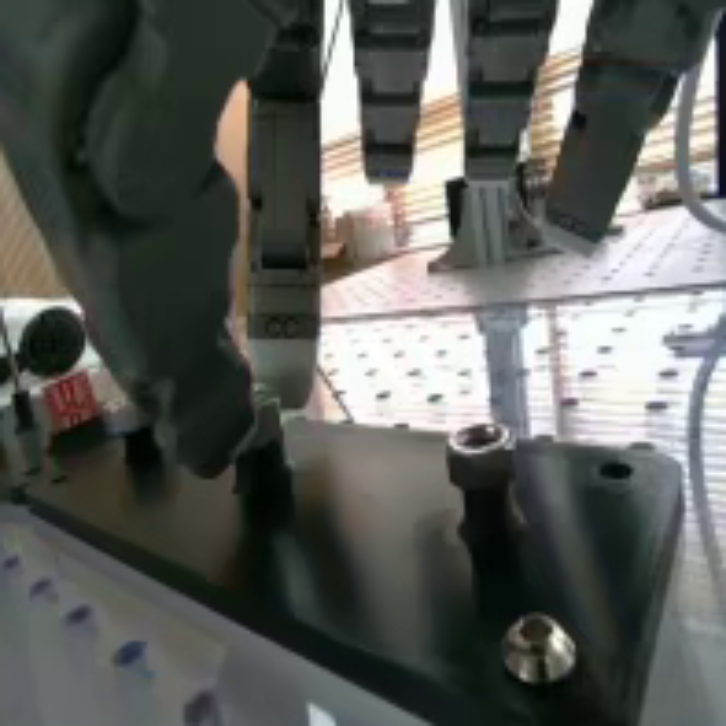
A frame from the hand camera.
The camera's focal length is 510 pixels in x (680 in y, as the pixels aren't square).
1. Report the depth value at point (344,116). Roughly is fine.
approximately 323 centimeters
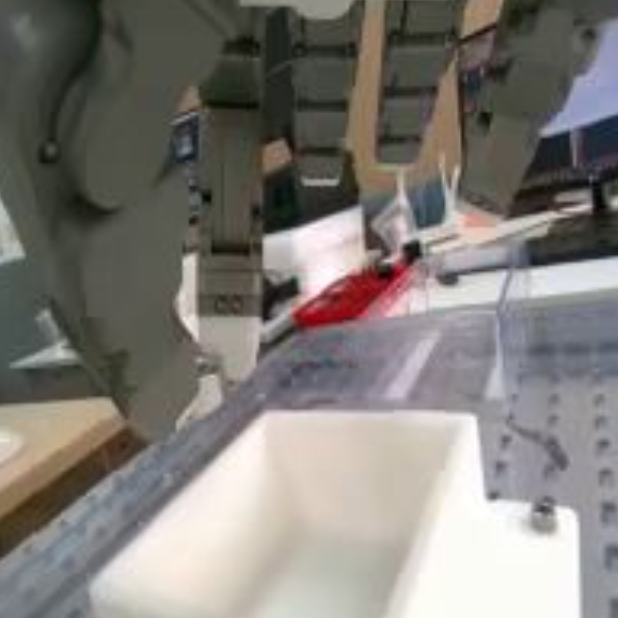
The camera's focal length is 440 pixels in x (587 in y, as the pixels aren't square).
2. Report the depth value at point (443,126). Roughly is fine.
approximately 277 centimeters
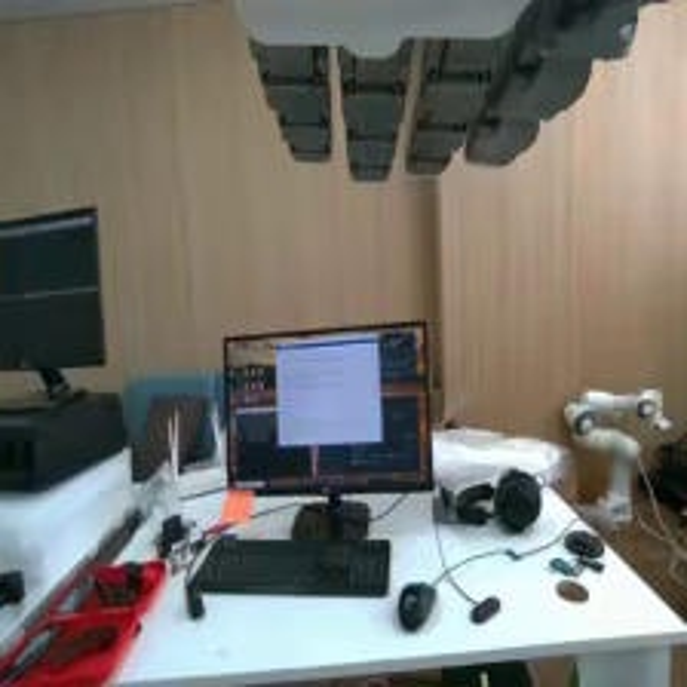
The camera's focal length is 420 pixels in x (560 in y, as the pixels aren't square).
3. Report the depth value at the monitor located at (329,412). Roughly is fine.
approximately 109 centimeters
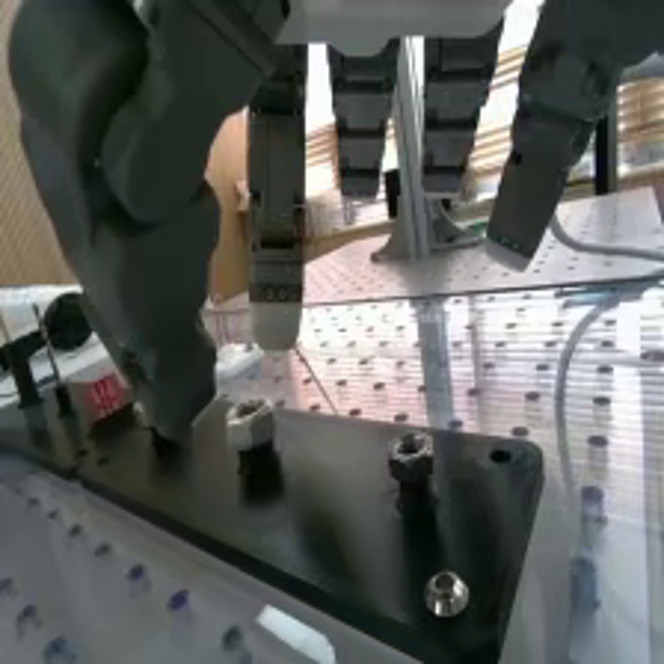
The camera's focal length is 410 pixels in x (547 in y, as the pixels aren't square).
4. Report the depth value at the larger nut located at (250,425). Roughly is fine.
approximately 15 centimeters
